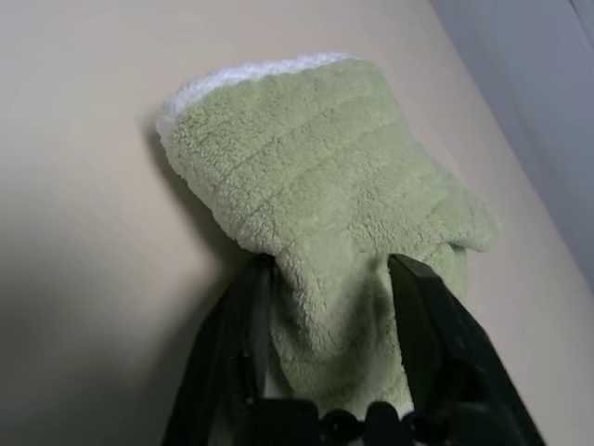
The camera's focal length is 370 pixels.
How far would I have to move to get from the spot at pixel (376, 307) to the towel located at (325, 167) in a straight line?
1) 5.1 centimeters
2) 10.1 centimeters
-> 1
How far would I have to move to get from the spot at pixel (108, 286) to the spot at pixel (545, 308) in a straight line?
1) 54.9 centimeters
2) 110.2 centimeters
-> 1
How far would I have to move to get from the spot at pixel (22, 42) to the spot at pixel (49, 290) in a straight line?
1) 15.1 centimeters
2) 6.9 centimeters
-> 2
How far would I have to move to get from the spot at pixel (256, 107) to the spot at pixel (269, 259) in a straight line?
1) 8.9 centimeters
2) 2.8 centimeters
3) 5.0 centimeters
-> 3
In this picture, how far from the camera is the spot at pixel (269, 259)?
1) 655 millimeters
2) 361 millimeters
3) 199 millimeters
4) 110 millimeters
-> 4
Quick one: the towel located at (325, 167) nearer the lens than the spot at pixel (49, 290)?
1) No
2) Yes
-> 1
